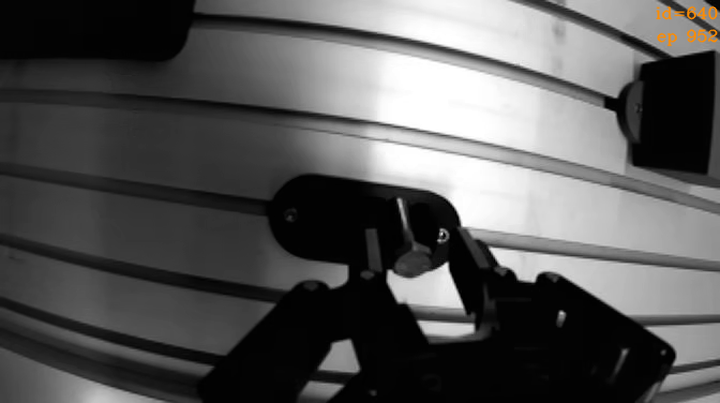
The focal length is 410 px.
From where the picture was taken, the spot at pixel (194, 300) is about 23 centimetres away.
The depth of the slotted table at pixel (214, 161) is 22 centimetres.
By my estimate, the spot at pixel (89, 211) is 22 centimetres from the camera.
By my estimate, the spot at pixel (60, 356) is 22 centimetres from the camera.
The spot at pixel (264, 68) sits 21 centimetres from the camera.
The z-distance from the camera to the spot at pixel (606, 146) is 23 centimetres.
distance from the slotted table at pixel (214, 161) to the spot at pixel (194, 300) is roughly 8 centimetres
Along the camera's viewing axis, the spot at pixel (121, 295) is 22 centimetres out.
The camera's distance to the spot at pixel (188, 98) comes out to 21 centimetres.
